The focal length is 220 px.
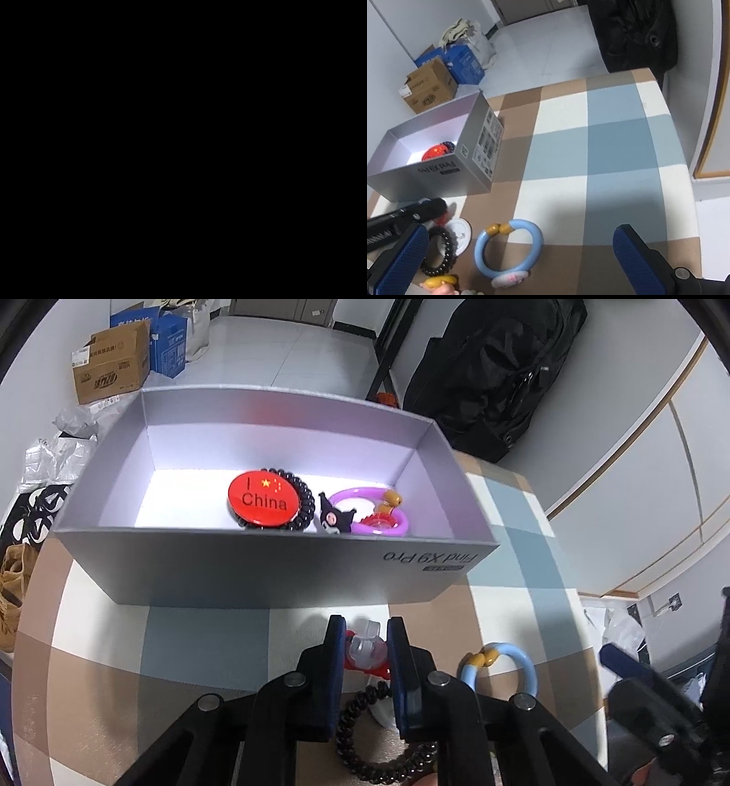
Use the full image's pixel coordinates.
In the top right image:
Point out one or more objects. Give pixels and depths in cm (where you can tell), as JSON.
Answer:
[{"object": "table", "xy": [606, 141], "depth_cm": 20.8}, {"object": "black coil bracelet", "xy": [441, 253]}, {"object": "white disc", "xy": [460, 231], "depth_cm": 18.8}, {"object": "pink pig charm", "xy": [443, 293], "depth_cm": 13.4}, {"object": "blue ring bracelet", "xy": [508, 249]}]

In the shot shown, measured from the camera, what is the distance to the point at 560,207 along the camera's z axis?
0.178 metres

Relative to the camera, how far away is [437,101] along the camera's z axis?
1.073 metres

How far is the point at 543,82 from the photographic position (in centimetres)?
113.5

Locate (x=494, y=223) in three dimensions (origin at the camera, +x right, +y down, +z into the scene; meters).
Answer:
(-0.046, 0.065, 0.178)

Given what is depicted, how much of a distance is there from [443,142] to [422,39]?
1.401m

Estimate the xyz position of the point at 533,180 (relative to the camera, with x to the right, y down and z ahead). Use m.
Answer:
(-0.014, 0.030, 0.207)

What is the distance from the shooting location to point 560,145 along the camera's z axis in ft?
0.738

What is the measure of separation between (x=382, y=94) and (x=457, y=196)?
111.9 centimetres

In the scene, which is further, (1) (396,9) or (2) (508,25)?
(2) (508,25)

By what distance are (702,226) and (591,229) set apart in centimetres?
52.7

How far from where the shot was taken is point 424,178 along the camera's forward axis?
199 mm

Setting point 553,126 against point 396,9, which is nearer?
point 553,126

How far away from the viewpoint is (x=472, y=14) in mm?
1818

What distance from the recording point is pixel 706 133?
0.329m

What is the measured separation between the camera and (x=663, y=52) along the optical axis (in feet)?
1.148

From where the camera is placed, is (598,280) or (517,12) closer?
(598,280)

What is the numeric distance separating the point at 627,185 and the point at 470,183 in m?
0.142
